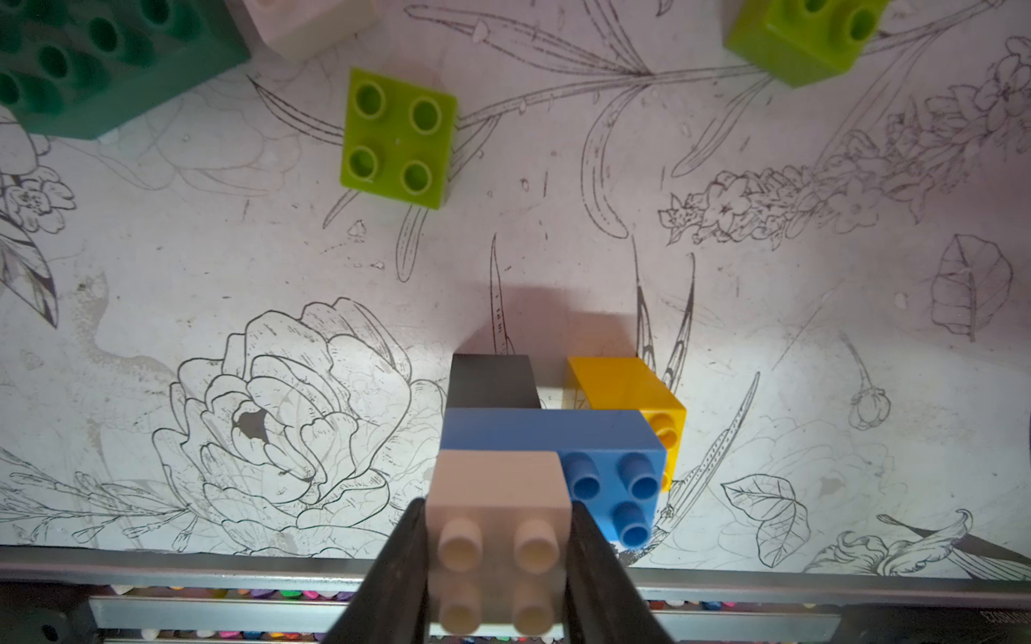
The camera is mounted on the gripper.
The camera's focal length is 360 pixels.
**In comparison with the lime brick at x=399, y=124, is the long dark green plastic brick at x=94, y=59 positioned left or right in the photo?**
left

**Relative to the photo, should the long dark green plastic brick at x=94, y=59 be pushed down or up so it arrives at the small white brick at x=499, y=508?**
down

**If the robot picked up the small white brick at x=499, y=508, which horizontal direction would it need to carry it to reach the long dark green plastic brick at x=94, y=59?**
left

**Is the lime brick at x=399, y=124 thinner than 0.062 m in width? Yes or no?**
yes

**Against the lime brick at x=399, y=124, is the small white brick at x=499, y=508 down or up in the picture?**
down

